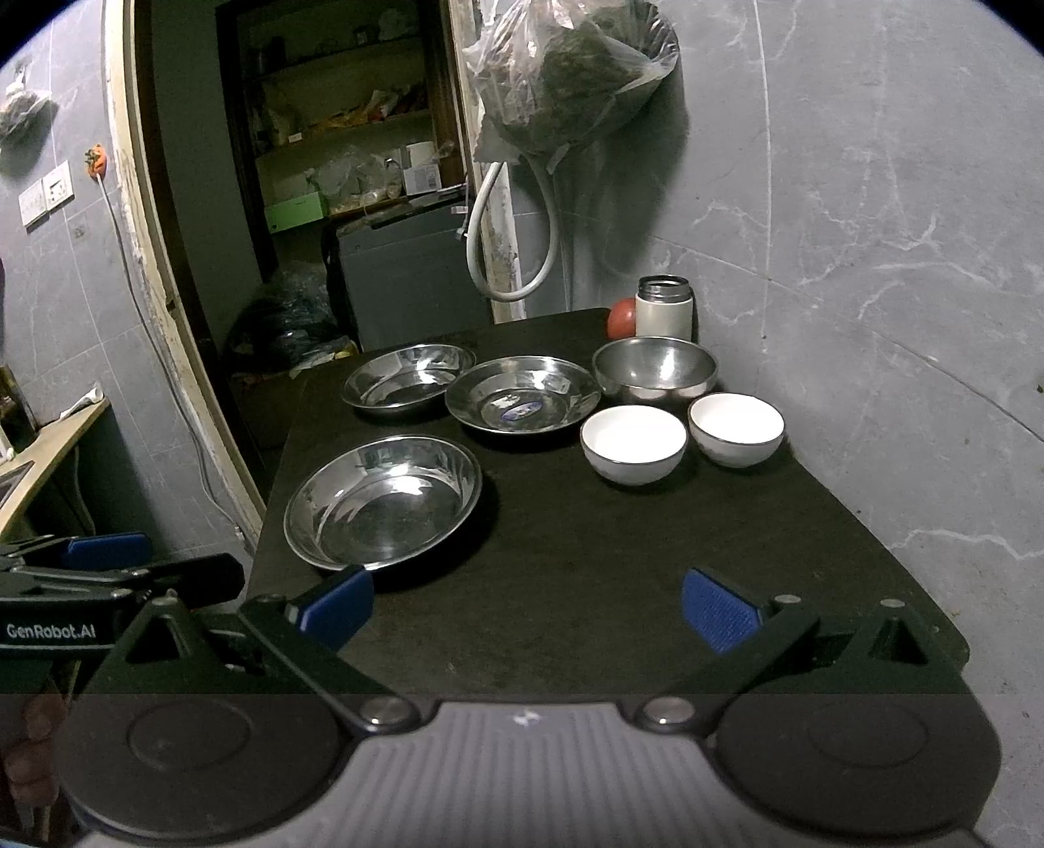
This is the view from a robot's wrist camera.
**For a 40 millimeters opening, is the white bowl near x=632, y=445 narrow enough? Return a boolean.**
False

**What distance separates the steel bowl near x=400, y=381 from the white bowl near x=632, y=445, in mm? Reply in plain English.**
Straight-line distance, the steel bowl near x=400, y=381 to the white bowl near x=632, y=445: 321 millimeters.

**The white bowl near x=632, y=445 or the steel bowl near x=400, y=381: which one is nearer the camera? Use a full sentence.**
Comparing the white bowl near x=632, y=445 with the steel bowl near x=400, y=381, the nearer to the camera is the white bowl.

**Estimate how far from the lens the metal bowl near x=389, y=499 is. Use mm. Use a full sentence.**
The image puts the metal bowl near x=389, y=499 at a depth of 393 millimeters.

